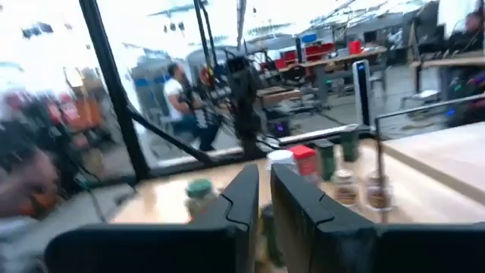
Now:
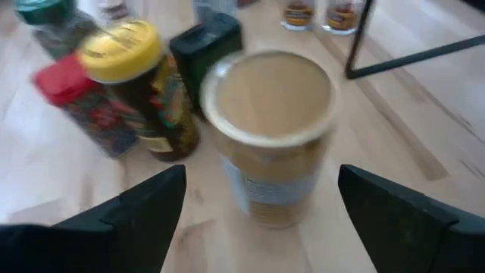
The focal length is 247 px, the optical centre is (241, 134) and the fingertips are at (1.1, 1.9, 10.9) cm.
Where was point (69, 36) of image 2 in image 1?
[205, 203]
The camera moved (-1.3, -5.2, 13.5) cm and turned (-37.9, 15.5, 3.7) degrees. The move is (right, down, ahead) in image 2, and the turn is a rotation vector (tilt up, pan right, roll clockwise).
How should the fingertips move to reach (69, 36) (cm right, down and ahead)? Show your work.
Same point in image 1: (205, 203)
Lens distortion: small
With the camera's turn undone = (205, 203) rotated by (37.9, -15.5, -3.7) degrees = (126, 36)
Shift in x = 126 - 69 = 57 px
Pixels from centre = 126 - 241 = -115 px
Depth = (focal length * move right - pixels from centre * move ahead) / shift = (247 * (-1.3) - (-115) * 13.5) / 57 = (-321.1 - (-1552.5)) / 57 = 1231.4 / 57 = 21.6 cm
Right of the camera ≈ -15.2 cm
Down from the camera ≈ -8.7 cm
Offset = (right, down, depth) - fingertips = (-15.2, -8.7, 21.6) - (1.1, 1.9, 10.9) = (-16.3, -10.6, 10.7) cm
Would closing now pinch that exact spot? no
